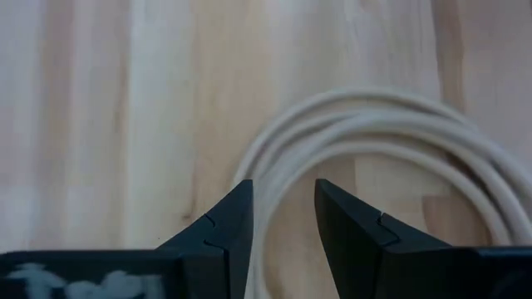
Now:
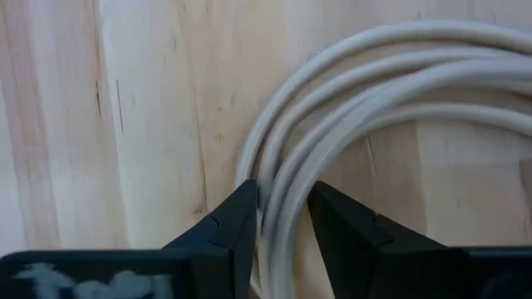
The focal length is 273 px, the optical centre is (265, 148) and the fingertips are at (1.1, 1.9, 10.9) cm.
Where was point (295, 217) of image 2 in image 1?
[268, 227]
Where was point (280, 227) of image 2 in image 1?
[258, 235]
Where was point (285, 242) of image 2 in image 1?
[261, 250]
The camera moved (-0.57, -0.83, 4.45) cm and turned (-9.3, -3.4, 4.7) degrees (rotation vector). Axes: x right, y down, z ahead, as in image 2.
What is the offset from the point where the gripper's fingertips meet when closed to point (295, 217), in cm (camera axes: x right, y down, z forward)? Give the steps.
Match in image 1: (268, 227)
Lens distortion: small
Without the rotation = (268, 227) rotated by (9.3, 3.4, -4.7) degrees = (288, 180)
Shift in y = 180 - 217 = -37 px
Pixels from centre = 180 - 148 = 32 px
Depth = (focal length * move down - pixels from centre * move ahead) / shift = (273 * (-0.83) - 32 * 4.45) / (-37) = (-226.59 - 142.4) / (-37) = -368.99 / (-37) = 10.0 cm
Right of the camera = (x - centre x) * depth / focal length = (295 - 265) * 10.0 / 273 = 1.1 cm
Down from the camera = (y - centre y) * depth / focal length = (217 - 148) * 10.0 / 273 = 2.5 cm
From the fingertips = (right, down, depth) - fingertips = (1.1, 2.5, 10.0) - (1.1, 1.9, 10.9) = (0.0, 0.6, -0.9) cm
Is that point where the fingertips would close? yes
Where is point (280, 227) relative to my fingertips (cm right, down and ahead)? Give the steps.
Match in image 1: (258, 235)
Lens distortion: small
Without the rotation = (258, 235) rotated by (9.3, 3.4, -4.7) degrees = (279, 188)
Shift in y = 188 - 227 = -39 px
Pixels from centre = 188 - 148 = 40 px
Depth = (focal length * move down - pixels from centre * move ahead) / shift = (273 * (-0.83) - 40 * 4.45) / (-39) = (-226.59 - 178) / (-39) = -404.59 / (-39) = 10.4 cm
Right of the camera = (x - centre x) * depth / focal length = (280 - 265) * 10.4 / 273 = 0.6 cm
Down from the camera = (y - centre y) * depth / focal length = (227 - 148) * 10.4 / 273 = 3.0 cm
From the fingertips = (right, down, depth) - fingertips = (0.6, 3.0, 10.4) - (1.1, 1.9, 10.9) = (-0.5, 1.1, -0.5) cm
Is that point where the fingertips would close? yes
